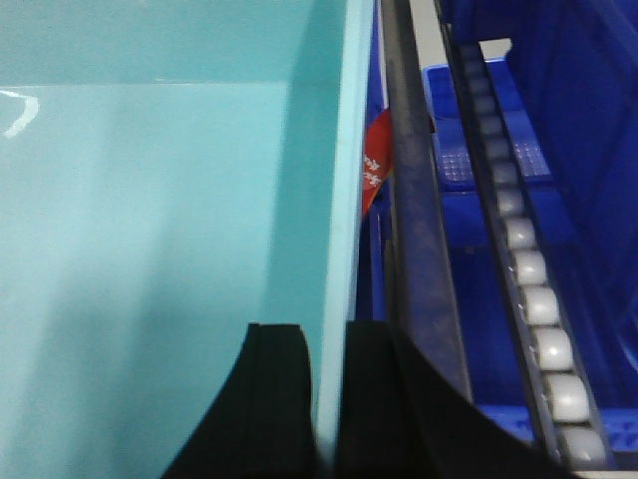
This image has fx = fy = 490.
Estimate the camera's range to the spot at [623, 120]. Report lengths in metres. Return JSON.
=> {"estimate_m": 0.350}
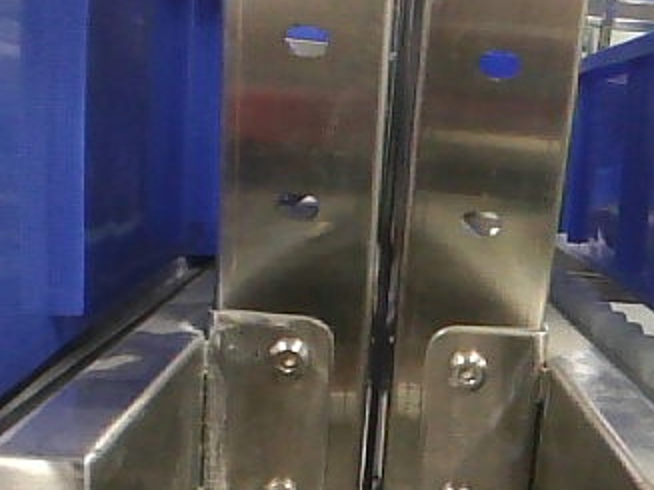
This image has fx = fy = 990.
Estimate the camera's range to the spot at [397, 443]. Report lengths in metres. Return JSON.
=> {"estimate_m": 0.316}
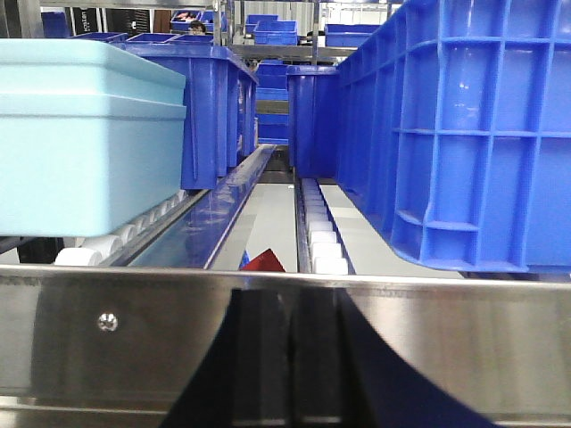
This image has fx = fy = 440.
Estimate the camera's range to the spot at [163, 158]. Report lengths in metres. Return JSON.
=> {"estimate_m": 0.459}
